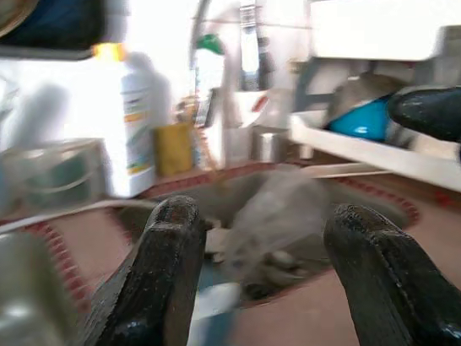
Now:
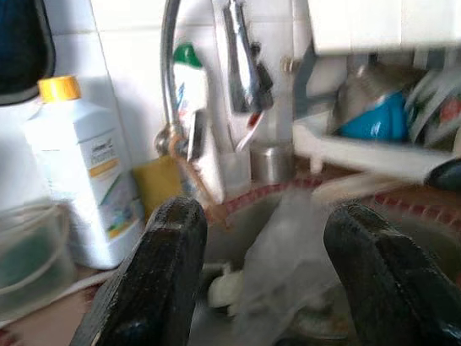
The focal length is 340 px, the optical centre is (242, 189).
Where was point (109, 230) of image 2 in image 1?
[131, 167]
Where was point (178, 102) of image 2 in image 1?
[197, 80]
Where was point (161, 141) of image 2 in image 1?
[177, 111]
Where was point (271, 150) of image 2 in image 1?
[270, 135]
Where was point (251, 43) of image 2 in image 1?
[259, 37]
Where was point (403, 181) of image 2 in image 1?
[374, 171]
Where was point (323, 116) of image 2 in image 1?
[319, 113]
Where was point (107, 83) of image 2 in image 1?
[144, 56]
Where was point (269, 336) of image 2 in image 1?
[244, 275]
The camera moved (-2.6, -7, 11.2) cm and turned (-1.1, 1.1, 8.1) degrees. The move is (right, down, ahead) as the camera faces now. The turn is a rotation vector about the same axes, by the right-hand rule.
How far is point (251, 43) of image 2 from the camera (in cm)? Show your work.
In image 1: (259, 37)
Lens distortion: small
Without the rotation = (259, 37) rotated by (1.1, -1.1, -8.1) degrees = (230, 29)
Parallax in x = 230 - 251 = -21 px
Pixels from centre = 230 - 242 = -12 px
Depth = (focal length × move right - pixels from centre × move ahead) / parallax = (340 × (-2.6) - (-12) × 11.2) / (-21) = (-884 - (-134.4)) / (-21) = -749.6 / (-21) = 35.7 cm
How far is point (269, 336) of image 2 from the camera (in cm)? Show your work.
In image 1: (244, 275)
Lens distortion: small
Without the rotation = (244, 275) rotated by (1.1, -1.1, -8.1) degrees = (249, 267)
Parallax in y = 267 - 336 = -69 px
Pixels from centre = 267 - 189 = 78 px
Depth = (focal length × move down - pixels from centre × move ahead) / parallax = (340 × (-7) - 78 × 11.2) / (-69) = (-2380 - 873.6) / (-69) = -3253.6 / (-69) = 47.2 cm
